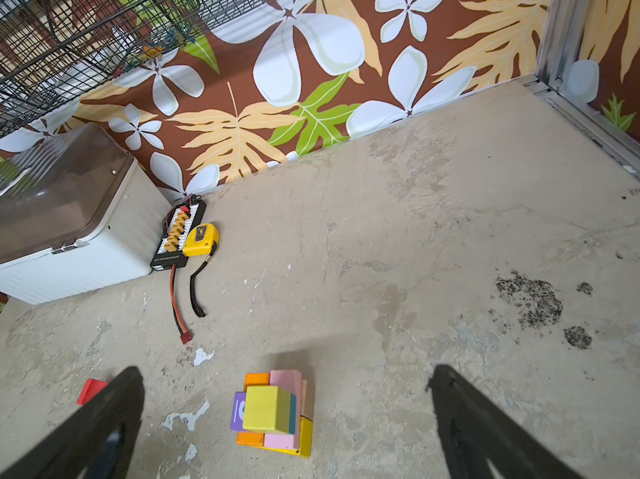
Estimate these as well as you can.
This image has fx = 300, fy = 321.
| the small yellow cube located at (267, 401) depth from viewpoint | 9.7 inches |
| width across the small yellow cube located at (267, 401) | 1.5 inches |
